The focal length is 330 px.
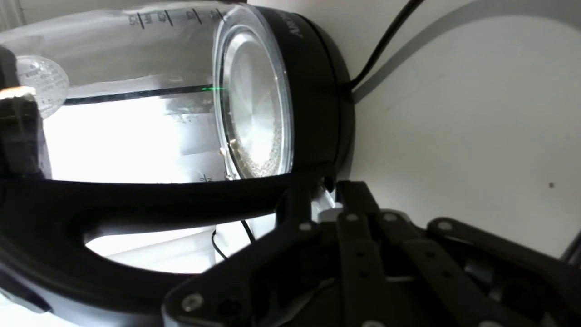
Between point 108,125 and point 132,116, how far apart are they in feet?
0.189

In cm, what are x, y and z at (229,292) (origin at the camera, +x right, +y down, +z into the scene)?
(-1.7, 3.4, 8.9)

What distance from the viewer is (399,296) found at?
8.9cm

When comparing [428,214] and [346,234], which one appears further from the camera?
[428,214]

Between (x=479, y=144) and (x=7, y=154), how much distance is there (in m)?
0.221

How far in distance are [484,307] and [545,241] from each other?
0.088 metres

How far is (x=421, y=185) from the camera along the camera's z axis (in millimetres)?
190

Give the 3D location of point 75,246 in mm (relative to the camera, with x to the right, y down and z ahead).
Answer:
(-91, 34, 140)

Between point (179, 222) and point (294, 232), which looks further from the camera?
point (179, 222)

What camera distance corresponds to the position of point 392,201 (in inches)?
8.41

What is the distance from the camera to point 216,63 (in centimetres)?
29.6

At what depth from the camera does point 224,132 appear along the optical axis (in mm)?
320

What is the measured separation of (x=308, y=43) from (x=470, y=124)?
0.107 meters

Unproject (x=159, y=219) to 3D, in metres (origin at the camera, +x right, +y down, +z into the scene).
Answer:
(-0.070, 0.029, 0.176)

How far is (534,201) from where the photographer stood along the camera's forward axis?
0.139 m

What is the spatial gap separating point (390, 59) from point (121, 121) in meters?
0.774

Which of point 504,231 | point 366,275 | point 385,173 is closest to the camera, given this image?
point 366,275

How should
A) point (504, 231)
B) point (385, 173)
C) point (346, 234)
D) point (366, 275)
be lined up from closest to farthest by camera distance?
point (366, 275)
point (346, 234)
point (504, 231)
point (385, 173)

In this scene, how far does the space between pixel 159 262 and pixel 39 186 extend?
0.654 meters

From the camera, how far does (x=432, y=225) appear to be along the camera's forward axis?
0.122 meters

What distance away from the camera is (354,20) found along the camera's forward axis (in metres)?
0.214

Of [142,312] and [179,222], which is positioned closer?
[142,312]

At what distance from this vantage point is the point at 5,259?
0.131 metres
